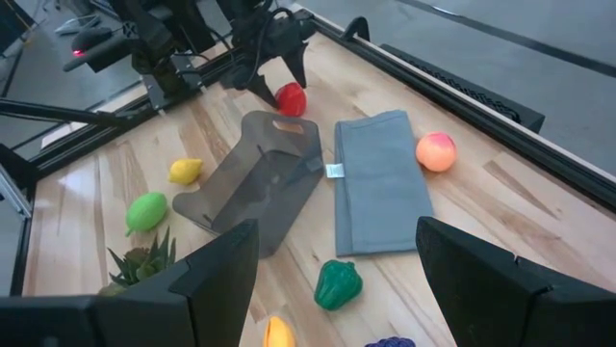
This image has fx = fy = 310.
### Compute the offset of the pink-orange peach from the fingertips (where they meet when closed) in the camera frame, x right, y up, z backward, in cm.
15.6, 4.6, -29.6

